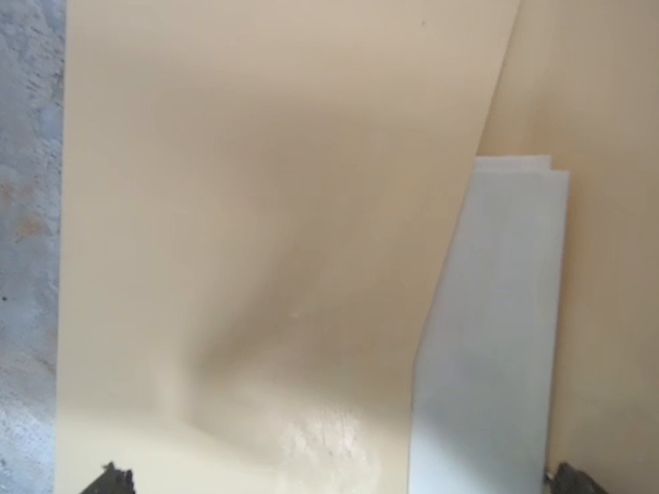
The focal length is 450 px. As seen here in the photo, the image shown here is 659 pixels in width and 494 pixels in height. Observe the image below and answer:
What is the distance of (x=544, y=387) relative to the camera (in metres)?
0.119

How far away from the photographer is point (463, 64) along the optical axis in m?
0.108

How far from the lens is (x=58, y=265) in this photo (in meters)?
0.116

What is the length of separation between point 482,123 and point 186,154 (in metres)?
0.074

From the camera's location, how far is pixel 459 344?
11.9 cm

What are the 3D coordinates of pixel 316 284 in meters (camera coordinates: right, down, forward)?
(-0.003, 0.009, 0.117)

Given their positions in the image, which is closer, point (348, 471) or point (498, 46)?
point (498, 46)

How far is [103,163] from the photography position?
0.363 feet

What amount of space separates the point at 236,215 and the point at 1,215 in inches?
2.27

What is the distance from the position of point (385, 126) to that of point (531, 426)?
84mm

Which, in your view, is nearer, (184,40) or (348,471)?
(184,40)

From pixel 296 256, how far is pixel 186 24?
0.058 meters

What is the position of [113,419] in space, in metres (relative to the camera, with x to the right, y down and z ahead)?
(-0.058, 0.044, 0.123)

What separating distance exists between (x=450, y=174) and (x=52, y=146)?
98 millimetres

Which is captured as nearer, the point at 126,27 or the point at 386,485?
the point at 126,27

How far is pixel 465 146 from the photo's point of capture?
0.365 ft

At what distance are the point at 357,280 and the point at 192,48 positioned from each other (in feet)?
0.219

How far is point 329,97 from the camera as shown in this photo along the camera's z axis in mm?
108

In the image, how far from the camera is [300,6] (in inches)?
4.11

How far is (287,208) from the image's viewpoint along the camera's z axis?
0.113 m

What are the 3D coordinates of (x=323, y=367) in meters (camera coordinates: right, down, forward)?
(-0.001, 0.031, 0.122)
